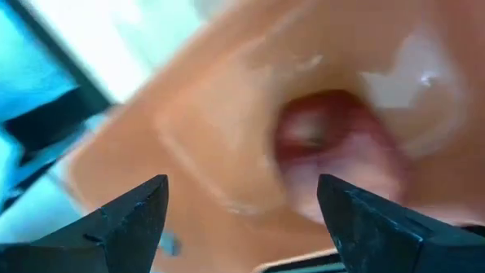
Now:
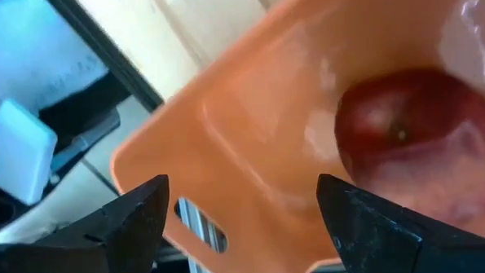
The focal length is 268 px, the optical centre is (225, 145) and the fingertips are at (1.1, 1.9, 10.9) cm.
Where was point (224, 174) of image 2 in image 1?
[179, 181]
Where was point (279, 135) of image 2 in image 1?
[230, 145]
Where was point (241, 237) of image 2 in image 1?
[193, 240]
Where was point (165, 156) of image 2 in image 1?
[120, 162]
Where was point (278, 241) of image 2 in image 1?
[229, 245]
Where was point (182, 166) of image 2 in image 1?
[137, 173]
